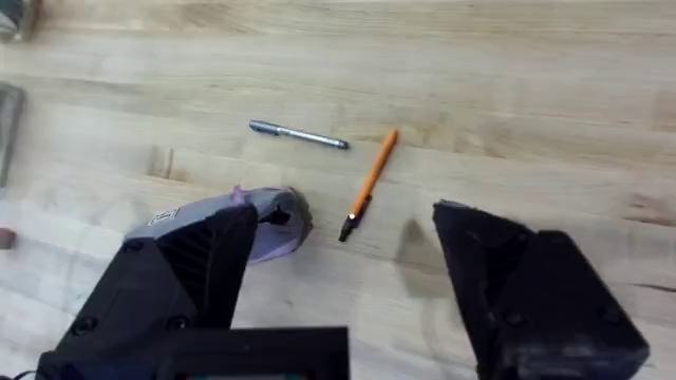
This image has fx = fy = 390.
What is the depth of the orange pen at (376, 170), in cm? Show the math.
Actual size ≈ 14.5 cm
Opposite edges: (343, 241), (395, 130)
Size in the image = √((395 - 343)² + (241 - 130)²) = 123 px
Distance from the camera = focal length × actual size / size in the image = 390 × 14.5 / 123 = 46.0 cm
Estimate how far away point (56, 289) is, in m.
0.60
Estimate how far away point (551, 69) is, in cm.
41.5
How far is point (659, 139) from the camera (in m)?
0.37
